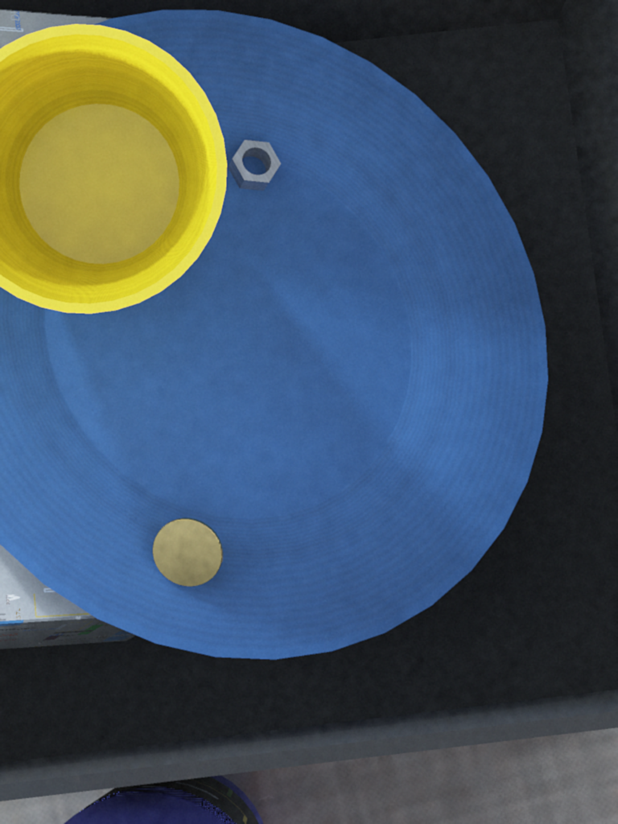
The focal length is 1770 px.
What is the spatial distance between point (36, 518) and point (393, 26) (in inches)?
11.54

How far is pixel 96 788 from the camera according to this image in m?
0.510

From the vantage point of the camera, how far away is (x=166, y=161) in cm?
61.7

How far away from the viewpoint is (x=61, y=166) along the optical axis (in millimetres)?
615

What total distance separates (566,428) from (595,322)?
0.157ft

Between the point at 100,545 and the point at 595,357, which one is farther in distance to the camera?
the point at 595,357

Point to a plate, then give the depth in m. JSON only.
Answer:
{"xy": [286, 372], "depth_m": 0.646}

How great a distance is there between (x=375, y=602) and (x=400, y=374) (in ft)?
0.298

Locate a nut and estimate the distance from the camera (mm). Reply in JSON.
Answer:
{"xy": [257, 152], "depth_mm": 660}

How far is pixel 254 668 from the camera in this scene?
73.1 centimetres

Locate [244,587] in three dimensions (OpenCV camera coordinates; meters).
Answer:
(-0.022, 0.061, 0.610)

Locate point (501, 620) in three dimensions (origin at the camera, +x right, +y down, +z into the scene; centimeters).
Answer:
(8.0, 8.7, 73.5)

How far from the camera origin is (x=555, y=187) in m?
0.763

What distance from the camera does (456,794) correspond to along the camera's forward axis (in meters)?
0.727

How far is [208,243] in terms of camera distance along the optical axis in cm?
64.9

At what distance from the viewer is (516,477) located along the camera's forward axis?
2.152ft

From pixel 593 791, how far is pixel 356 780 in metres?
0.098

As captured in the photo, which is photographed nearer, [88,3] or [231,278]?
[231,278]

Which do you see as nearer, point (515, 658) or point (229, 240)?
point (229, 240)
